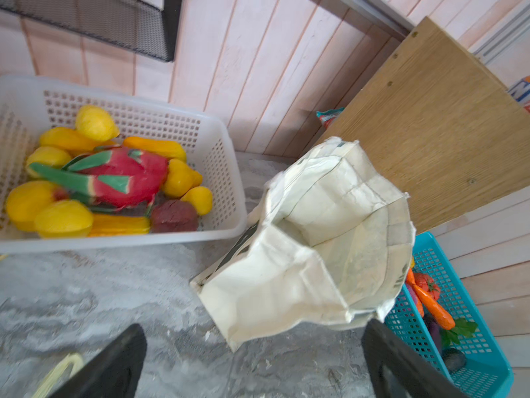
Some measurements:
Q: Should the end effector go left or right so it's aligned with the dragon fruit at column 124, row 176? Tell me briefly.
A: Pretty sure it's left.
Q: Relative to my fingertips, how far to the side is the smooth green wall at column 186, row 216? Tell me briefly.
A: I can't find the smooth green wall in this picture.
